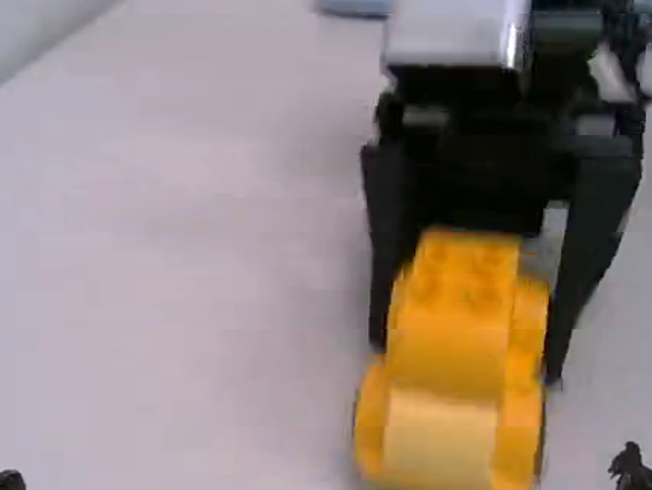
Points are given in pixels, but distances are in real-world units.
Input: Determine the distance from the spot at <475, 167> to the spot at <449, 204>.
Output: 4.2 centimetres
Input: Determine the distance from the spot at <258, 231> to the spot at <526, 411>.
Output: 18.0 centimetres
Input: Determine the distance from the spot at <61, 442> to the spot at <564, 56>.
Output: 22.2 centimetres
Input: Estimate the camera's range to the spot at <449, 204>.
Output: 26.6 centimetres
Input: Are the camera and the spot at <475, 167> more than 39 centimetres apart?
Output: nope
